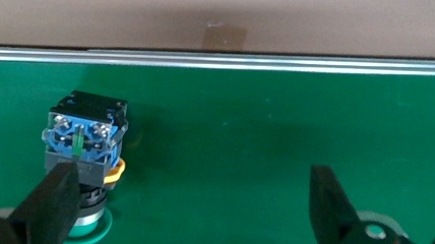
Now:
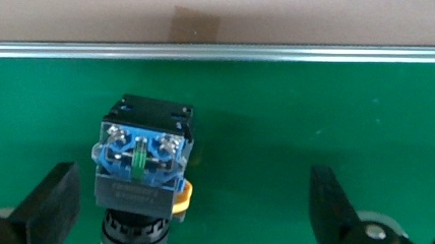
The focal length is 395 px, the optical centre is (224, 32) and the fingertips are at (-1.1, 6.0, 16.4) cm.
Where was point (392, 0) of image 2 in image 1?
[394, 18]
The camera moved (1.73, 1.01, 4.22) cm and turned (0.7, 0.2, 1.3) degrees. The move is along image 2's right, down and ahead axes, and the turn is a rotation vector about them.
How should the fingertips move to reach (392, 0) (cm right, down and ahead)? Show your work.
In image 1: (394, 18)
Lens distortion: small
Corrected for the turn = (394, 18) rotated by (-0.7, -0.2, -1.3) degrees = (392, 19)
Shift in y = 19 - 0 = 19 px
Pixels from centre = 19 - 32 = -13 px
Depth = (focal length · move down - pixels from centre · move ahead) / shift = (395 · 1.01 - (-13) · 4.22) / 19 = (398.95 - (-54.86)) / 19 = 453.81 / 19 = 23.9 cm
Right of the camera = (x - centre x) · depth / focal length = (392 - 224) · 23.9 / 395 = 10.2 cm
Down from the camera = (y - centre y) · depth / focal length = (0 - 32) · 23.9 / 395 = -1.9 cm
From the fingertips = (right, down, depth) - fingertips = (10.2, -1.9, 23.9) - (-1.1, 6.0, 16.4) = (11.3, -7.9, 7.5) cm
Between the fingers? no
